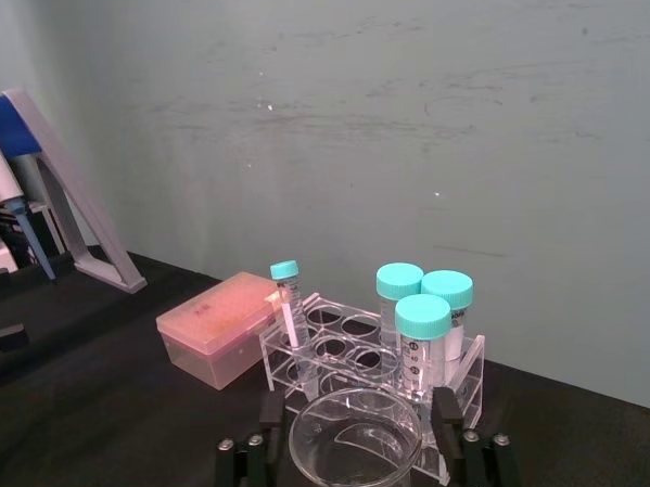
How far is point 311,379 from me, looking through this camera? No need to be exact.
13 inches
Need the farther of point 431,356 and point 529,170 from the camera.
Point 529,170
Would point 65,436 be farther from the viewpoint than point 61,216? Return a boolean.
False
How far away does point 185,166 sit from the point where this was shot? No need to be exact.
39 inches
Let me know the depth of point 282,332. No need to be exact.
14 inches
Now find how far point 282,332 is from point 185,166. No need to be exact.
30 inches
